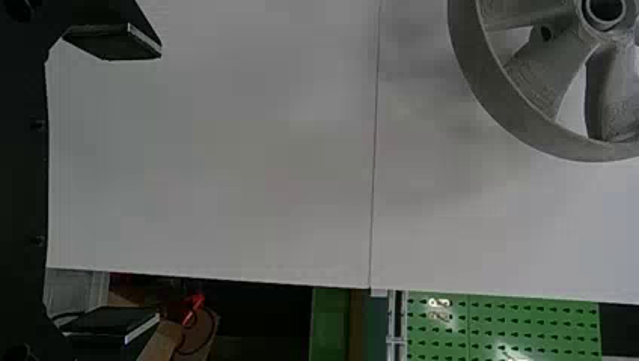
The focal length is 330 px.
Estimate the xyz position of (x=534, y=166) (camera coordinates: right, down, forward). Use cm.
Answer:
(27.0, -2.2, 40.8)

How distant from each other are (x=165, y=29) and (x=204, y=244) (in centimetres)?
29.4

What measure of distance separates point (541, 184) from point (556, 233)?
0.207 feet

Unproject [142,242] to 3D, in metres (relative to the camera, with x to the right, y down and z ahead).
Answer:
(-0.215, 0.072, 0.389)

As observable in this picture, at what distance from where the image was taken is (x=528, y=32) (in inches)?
17.23

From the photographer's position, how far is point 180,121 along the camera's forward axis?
414mm

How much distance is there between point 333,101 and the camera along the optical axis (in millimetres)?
419

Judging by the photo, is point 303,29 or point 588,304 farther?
point 588,304

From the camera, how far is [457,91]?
423mm

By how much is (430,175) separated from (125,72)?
416mm

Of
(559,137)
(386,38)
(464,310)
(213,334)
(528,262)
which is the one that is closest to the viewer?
(559,137)

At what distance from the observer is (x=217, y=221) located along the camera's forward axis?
1.292ft

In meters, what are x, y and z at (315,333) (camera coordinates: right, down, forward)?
(-0.008, 0.229, 0.495)

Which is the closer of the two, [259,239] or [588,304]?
[259,239]

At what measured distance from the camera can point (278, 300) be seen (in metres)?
1.33

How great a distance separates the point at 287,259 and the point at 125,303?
50.0cm

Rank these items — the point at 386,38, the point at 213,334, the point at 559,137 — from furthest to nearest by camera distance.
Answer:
the point at 213,334 → the point at 386,38 → the point at 559,137

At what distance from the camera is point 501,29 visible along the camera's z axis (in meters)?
0.34

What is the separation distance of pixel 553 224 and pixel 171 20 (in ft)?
1.84

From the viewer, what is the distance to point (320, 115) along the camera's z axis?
416mm

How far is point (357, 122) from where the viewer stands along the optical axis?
41.5 cm

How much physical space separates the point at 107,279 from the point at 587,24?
84.0cm

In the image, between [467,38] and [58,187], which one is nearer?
[467,38]
